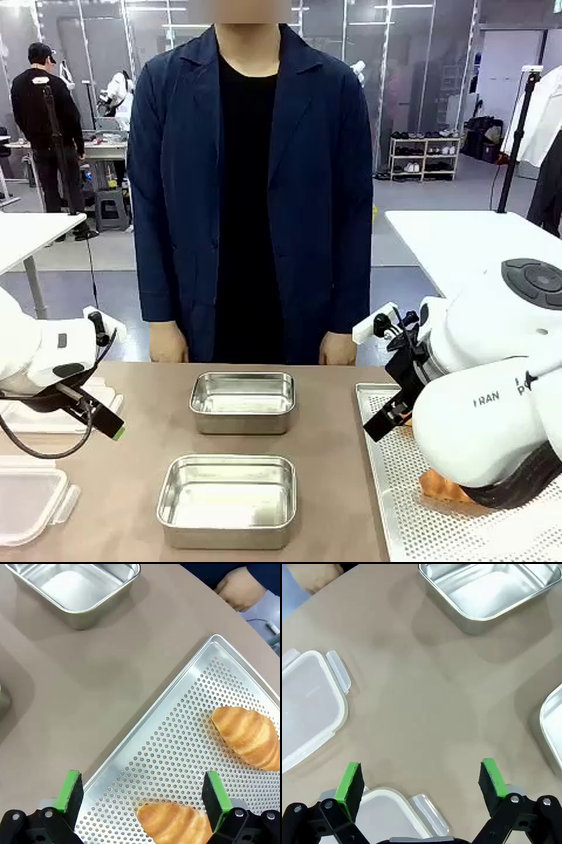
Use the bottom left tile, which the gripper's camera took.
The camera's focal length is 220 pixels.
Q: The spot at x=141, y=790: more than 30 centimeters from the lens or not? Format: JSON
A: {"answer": false}
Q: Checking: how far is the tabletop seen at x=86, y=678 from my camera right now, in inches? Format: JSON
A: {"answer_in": 10.5}
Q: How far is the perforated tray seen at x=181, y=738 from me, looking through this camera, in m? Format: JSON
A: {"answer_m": 0.273}
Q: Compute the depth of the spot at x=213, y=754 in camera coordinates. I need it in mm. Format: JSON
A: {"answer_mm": 277}
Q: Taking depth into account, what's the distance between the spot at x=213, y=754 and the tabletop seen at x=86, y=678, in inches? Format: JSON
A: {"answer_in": 7.7}
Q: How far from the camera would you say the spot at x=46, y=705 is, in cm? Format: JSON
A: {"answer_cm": 25.1}
